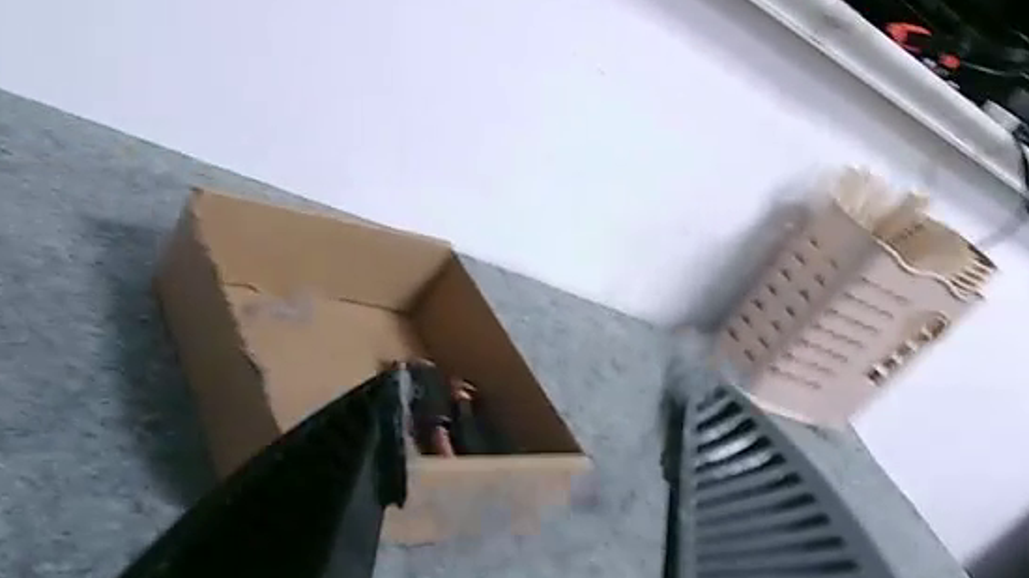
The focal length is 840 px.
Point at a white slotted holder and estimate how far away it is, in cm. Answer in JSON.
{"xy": [852, 292], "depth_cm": 64.6}
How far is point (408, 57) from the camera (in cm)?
51.7
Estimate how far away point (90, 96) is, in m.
0.472
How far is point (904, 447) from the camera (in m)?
0.877
